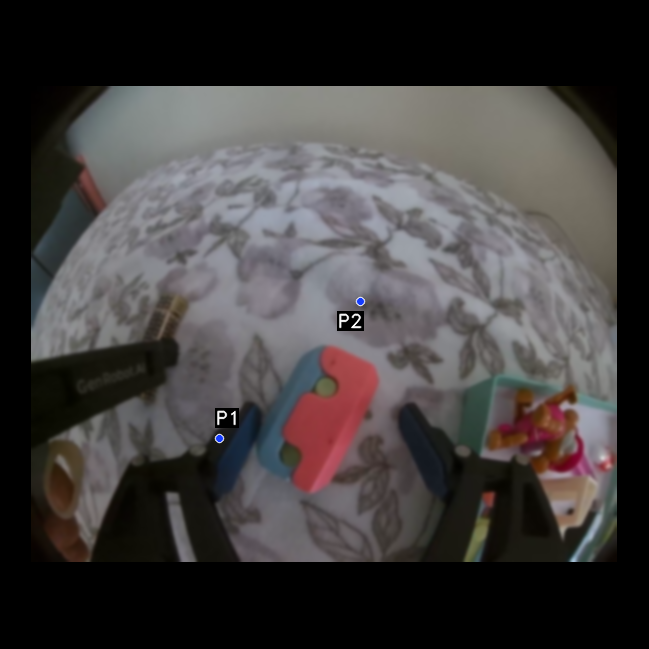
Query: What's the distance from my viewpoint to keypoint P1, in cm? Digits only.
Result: 7.7
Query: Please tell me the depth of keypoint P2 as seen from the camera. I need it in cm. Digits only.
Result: 14.2
